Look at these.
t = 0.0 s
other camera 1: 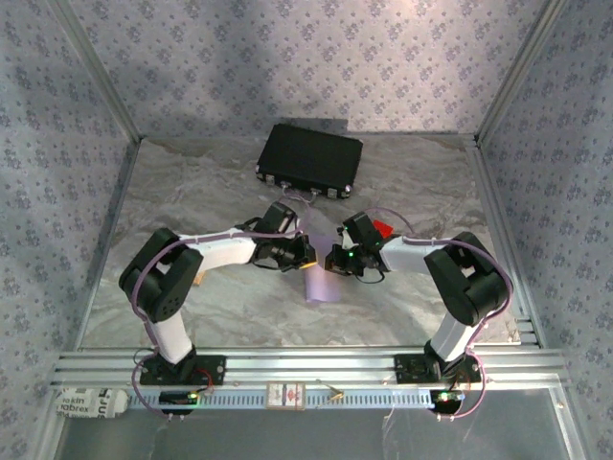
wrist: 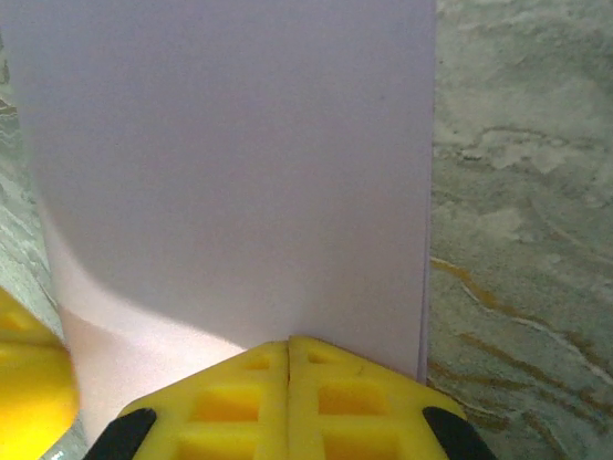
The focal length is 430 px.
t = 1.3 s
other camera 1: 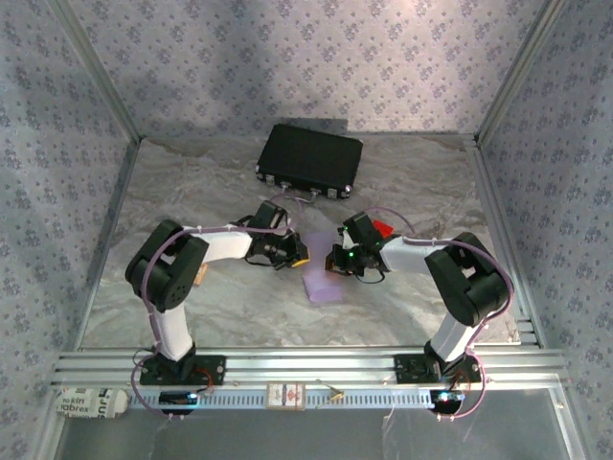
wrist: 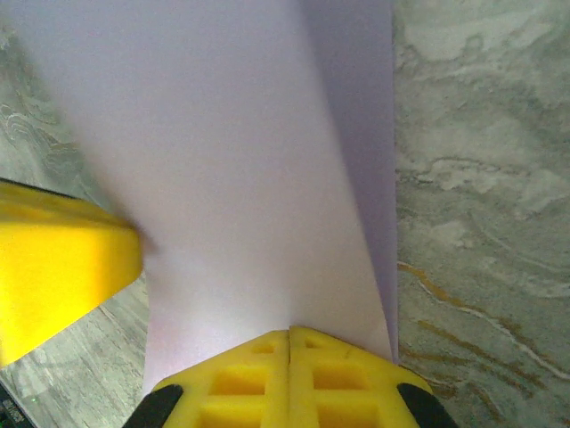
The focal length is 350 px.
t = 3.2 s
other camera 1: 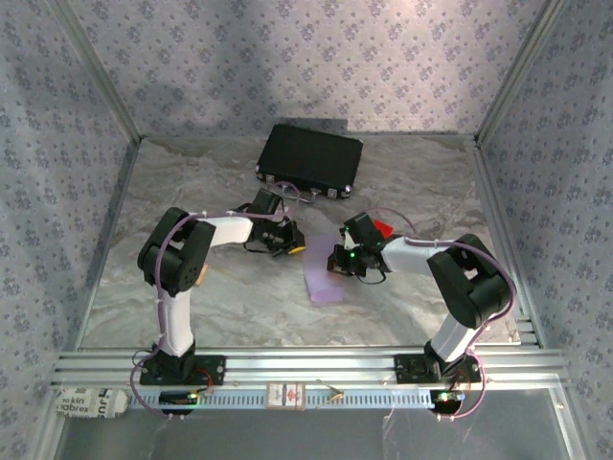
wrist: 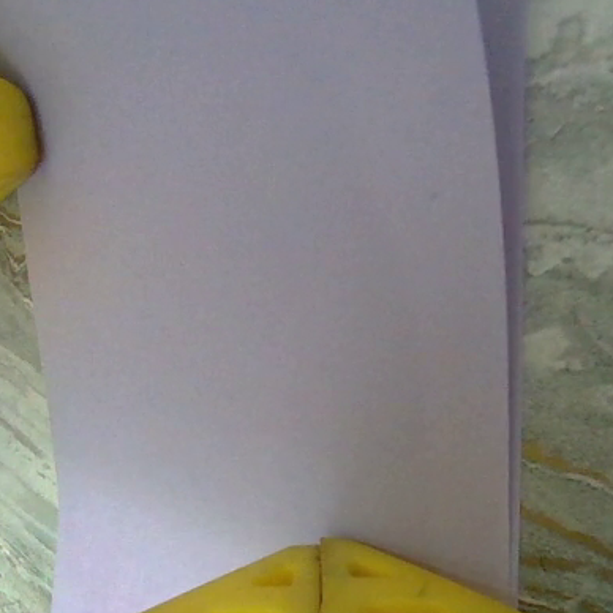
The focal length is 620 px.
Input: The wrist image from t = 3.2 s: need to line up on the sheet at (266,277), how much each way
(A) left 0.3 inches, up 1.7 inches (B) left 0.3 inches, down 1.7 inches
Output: (A) left 0.3 inches, up 1.7 inches
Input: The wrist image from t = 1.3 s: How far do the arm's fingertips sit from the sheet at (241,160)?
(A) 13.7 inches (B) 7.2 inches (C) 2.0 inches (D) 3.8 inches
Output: (C) 2.0 inches
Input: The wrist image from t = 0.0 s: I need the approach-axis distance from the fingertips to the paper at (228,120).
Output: 0.8 inches
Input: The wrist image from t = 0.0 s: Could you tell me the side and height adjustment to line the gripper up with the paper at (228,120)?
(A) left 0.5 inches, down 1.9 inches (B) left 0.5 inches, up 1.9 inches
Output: (B) left 0.5 inches, up 1.9 inches
